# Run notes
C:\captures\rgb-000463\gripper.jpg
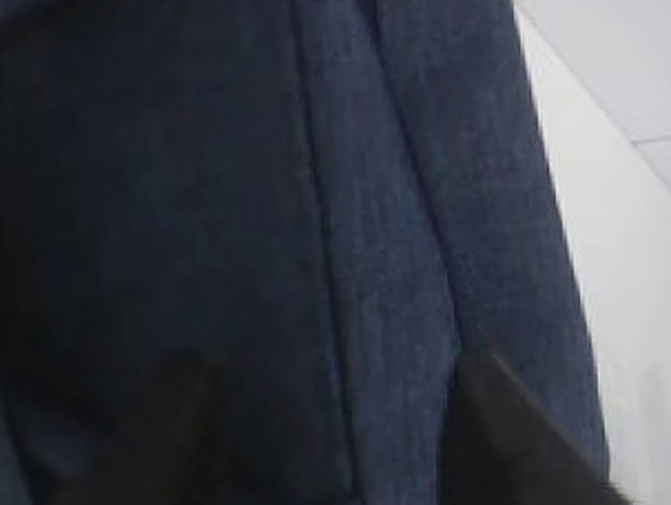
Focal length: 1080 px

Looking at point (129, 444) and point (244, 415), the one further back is point (244, 415).
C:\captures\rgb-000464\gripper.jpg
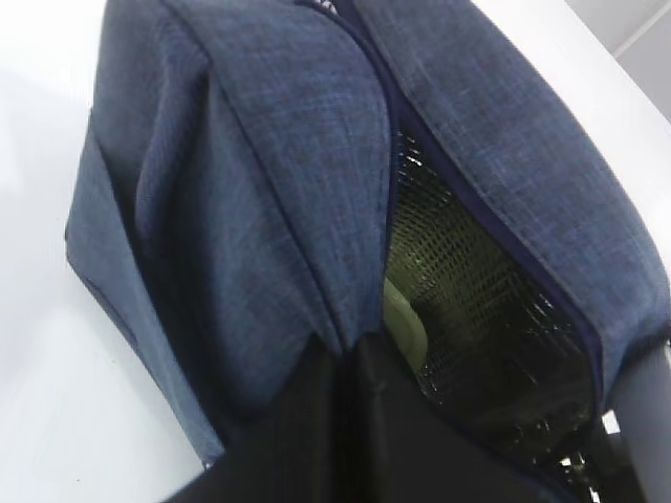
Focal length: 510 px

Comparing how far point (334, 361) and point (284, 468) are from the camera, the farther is point (334, 361).
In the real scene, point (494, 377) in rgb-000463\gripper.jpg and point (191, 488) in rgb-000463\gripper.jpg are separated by 3.4 centimetres, point to point.
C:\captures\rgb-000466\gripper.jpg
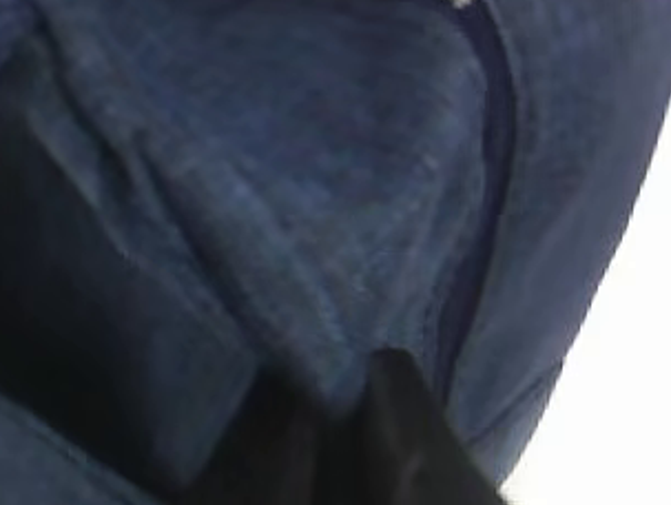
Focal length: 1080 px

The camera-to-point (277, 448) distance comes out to 9.6 centimetres.
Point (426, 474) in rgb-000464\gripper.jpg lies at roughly 6.7 centimetres from the camera.
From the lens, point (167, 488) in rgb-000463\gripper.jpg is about 9.1 centimetres away.
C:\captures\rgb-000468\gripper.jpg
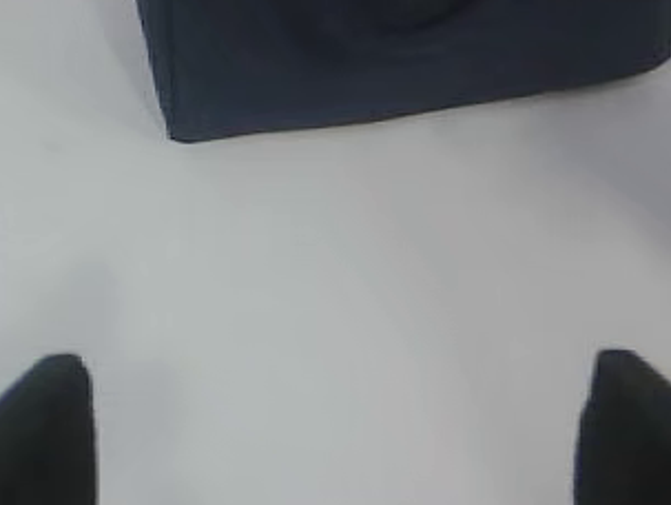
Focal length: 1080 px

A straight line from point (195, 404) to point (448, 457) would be 7.8 centimetres long.
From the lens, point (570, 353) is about 35.7 centimetres away.
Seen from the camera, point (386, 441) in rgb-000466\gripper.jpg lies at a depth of 9.6 centimetres.
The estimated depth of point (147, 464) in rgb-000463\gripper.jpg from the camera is 9.4 centimetres.
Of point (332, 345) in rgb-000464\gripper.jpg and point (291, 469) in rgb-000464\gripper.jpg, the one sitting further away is point (332, 345) in rgb-000464\gripper.jpg.
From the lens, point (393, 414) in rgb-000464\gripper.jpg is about 8.2 centimetres away.
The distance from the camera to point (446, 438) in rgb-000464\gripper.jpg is 7.6 centimetres.
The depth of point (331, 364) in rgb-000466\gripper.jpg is 9.7 centimetres.
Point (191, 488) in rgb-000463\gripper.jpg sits 9.5 centimetres from the camera.
